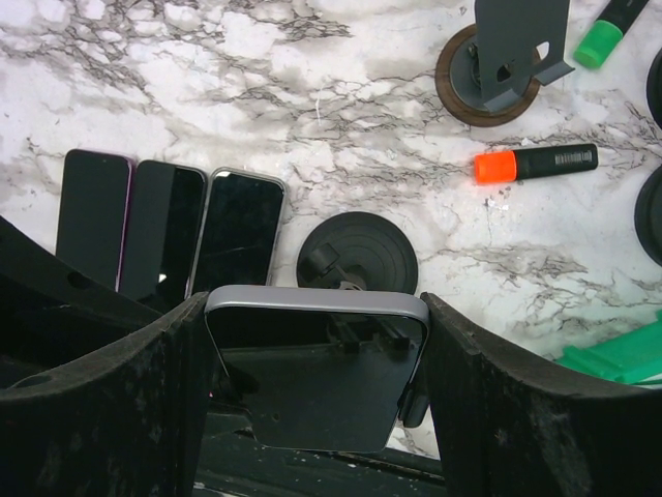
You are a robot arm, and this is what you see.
If one person said the phone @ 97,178 is left of the brown disc and another said the brown disc is left of the phone, which claim would be wrong, the first claim or the second claim?
Answer: The second claim.
Which horizontal direction in the image must a gripper holding the orange-capped marker @ 550,161 go to deliver it to the phone, right or left?
Answer: Left.
If the photo were rotated 360 degrees, which side would the orange-capped marker @ 550,161 end up on, right or left?
Answer: Right.
Dragging a cursor across the photo from the left edge to the right edge, which would it pass first, the brown disc or the green marker @ 610,36?
Answer: The brown disc.
Suppose the green marker @ 610,36 and a cup placed at the exact middle of the image trade positions. Which way does the cup travel, right or left?
Answer: Right.
